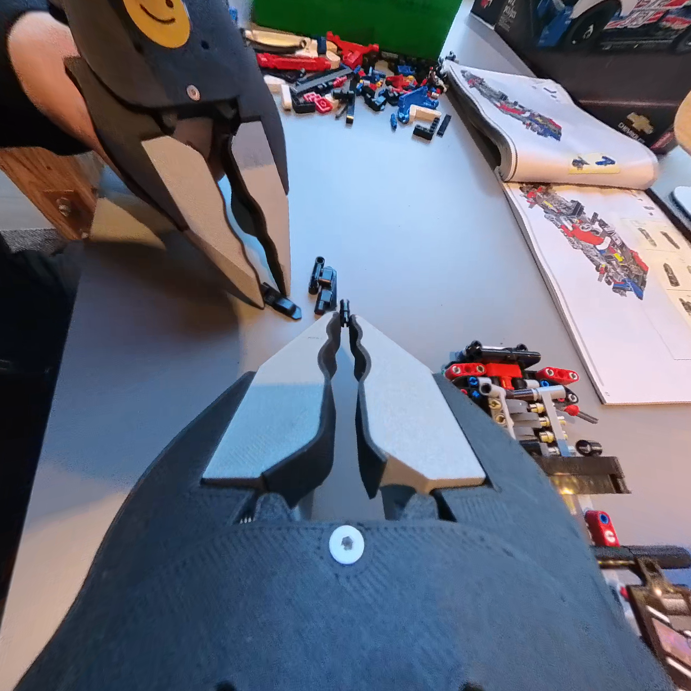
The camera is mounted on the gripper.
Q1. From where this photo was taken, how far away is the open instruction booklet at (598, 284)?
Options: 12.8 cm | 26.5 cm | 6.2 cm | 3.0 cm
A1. 26.5 cm

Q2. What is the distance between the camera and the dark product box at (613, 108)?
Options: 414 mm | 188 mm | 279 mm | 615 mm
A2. 414 mm

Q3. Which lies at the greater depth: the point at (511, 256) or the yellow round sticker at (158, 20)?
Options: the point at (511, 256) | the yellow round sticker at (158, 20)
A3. the point at (511, 256)

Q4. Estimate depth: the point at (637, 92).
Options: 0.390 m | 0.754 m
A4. 0.390 m

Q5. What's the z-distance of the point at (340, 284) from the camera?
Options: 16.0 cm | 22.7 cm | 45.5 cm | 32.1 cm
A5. 22.7 cm

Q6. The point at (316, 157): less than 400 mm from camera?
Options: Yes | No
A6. Yes

